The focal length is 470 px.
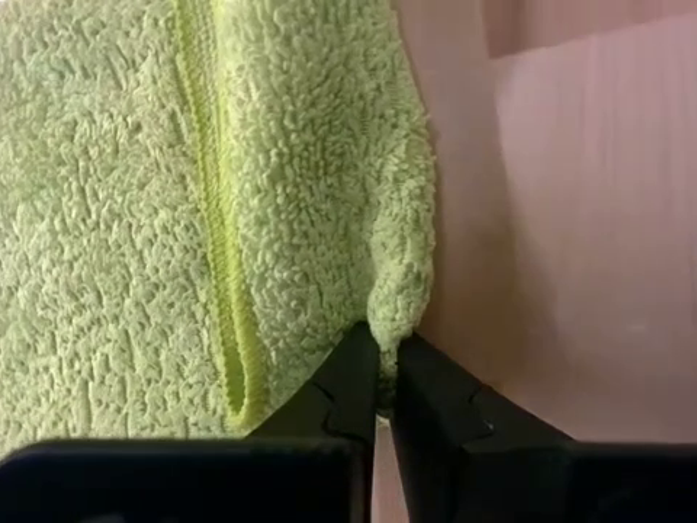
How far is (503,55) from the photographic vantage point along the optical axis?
0.306 ft

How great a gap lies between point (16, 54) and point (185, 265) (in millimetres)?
73

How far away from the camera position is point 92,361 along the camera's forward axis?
0.116 m

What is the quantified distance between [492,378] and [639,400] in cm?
2.7

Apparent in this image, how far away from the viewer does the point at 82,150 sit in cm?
11.6

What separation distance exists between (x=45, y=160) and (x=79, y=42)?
0.031 metres

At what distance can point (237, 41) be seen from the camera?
10.0 centimetres

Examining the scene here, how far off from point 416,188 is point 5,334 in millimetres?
114

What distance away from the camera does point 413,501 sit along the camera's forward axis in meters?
0.081

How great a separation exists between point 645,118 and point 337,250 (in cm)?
6.4

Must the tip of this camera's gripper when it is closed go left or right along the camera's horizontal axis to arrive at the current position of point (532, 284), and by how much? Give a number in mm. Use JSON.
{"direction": "right", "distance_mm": 27}

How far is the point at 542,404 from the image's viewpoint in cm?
9.4

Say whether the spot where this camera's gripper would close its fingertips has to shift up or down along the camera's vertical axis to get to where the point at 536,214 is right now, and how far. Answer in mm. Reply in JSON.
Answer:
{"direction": "up", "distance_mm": 29}

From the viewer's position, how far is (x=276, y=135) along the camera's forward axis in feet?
0.323

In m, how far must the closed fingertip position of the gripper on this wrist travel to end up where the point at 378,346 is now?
0.019

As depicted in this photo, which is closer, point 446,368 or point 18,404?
point 446,368

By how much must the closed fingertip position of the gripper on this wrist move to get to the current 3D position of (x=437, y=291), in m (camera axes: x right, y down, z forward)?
(0.009, -0.014, -0.011)

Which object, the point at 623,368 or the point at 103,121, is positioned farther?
the point at 103,121

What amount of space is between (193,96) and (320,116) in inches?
1.27

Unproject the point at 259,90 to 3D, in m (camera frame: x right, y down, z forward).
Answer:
(-0.019, -0.036, 0.099)

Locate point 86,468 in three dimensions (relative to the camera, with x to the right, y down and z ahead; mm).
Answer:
(-19, 15, 34)

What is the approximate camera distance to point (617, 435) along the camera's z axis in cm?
9.0

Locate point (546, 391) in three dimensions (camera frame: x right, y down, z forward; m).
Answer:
(0.040, 0.026, 0.093)

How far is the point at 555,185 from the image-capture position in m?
0.092

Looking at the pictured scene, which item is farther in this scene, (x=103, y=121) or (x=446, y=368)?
(x=103, y=121)
